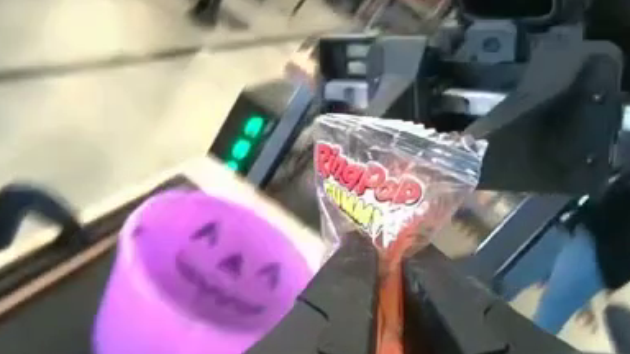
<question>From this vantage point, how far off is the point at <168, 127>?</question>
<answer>About 275.4 cm.</answer>
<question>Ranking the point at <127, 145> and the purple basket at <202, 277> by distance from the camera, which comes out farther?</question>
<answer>The point at <127, 145> is farther.</answer>
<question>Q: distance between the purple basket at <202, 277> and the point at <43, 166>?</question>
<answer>Looks like 171.0 cm.</answer>
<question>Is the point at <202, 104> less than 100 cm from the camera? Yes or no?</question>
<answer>no</answer>
